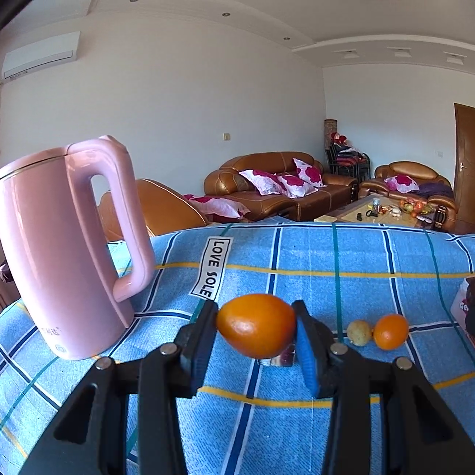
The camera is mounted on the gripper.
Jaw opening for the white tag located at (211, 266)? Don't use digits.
four centimetres

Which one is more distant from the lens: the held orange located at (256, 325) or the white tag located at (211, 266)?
the white tag

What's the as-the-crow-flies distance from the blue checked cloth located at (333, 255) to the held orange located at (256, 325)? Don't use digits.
twenty centimetres

